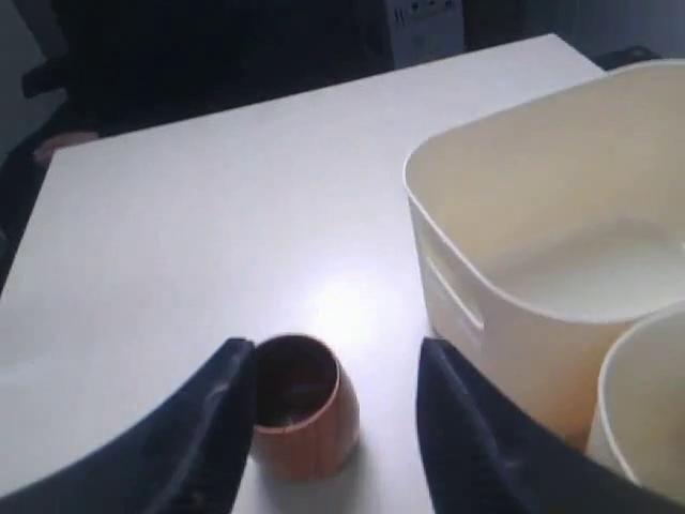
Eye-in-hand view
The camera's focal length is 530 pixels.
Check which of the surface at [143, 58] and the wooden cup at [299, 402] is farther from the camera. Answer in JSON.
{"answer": "surface at [143, 58]"}
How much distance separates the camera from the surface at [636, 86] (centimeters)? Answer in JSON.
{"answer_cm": 39.1}
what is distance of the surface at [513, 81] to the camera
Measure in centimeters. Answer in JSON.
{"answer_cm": 67.8}
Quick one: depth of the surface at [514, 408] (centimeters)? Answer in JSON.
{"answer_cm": 8.8}
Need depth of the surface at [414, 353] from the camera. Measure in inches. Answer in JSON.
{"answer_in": 15.6}
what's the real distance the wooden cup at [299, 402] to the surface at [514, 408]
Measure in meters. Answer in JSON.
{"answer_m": 0.287}
